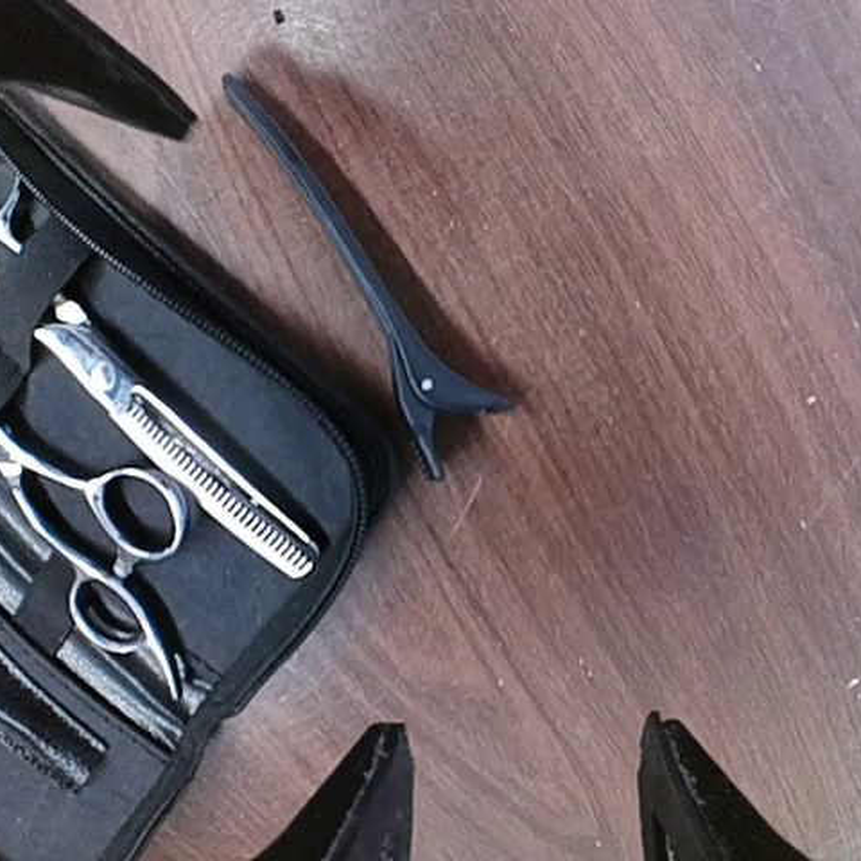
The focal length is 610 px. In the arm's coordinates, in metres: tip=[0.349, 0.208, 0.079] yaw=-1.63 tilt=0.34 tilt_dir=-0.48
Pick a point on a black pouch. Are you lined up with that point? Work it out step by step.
Black pouch: pixel (67, 748)
Spot straight below the gripper: (488, 605)
Offset right in the picture ≈ -0.132 m
Offset up in the picture ≈ -0.042 m
Picture right, in the arm's axes = (cos(yaw), sin(yaw)) = (cos(-1.63), sin(-1.63)) = (-0.059, -0.998)
Picture up, in the arm's axes = (-sin(yaw), cos(yaw)) = (0.998, -0.059)
Move = offset right × picture right + offset up × picture up = -0.132 × (-0.059, -0.998) + (-0.042) × (0.998, -0.059) = (-0.034, 0.134) m
New position = tip + move = (0.349, 0.208) + (-0.034, 0.134) = (0.315, 0.342) m
Distance to move = √((-0.034)² + 0.134²) = 0.138 m
Lined up (within 0.02 m)? 0.138 ≥ 0.02, so no
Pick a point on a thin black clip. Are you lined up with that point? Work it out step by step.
Thin black clip: pixel (429, 390)
Spot straight below the gripper: (488, 605)
Offset right in the picture ≈ -0.013 m
Offset up in the picture ≈ 0.058 m
Picture right, in the arm's axes = (cos(yaw), sin(yaw)) = (cos(-1.63), sin(-1.63)) = (-0.059, -0.998)
Picture up, in the arm's axes = (-sin(yaw), cos(yaw)) = (0.998, -0.059)
Move = offset right × picture right + offset up × picture up = -0.013 × (-0.059, -0.998) + 0.058 × (0.998, -0.059) = (0.059, 0.010) m
New position = tip + move = (0.349, 0.208) + (0.059, 0.010) = (0.408, 0.218) m
Distance to move = √(0.059² + 0.010²) = 0.060 m
Lined up (within 0.02 m)? 0.060 ≥ 0.02, so no
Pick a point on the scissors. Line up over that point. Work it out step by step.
Scissors: pixel (15, 461)
Spot straight below the gripper: (488, 605)
Offset right in the picture ≈ -0.128 m
Offset up in the picture ≈ 0.045 m
Picture right, in the arm's axes = (cos(yaw), sin(yaw)) = (cos(-1.63), sin(-1.63)) = (-0.059, -0.998)
Picture up, in the arm's axes = (-sin(yaw), cos(yaw)) = (0.998, -0.059)
Move = offset right × picture right + offset up × picture up = -0.128 × (-0.059, -0.998) + 0.045 × (0.998, -0.059) = (0.052, 0.125) m
New position = tip + move = (0.349, 0.208) + (0.052, 0.125) = (0.401, 0.333) m
Distance to move = √(0.052² + 0.125²) = 0.135 m
Lined up before moving (within 0.02 m)? 0.135 ≥ 0.02, so no
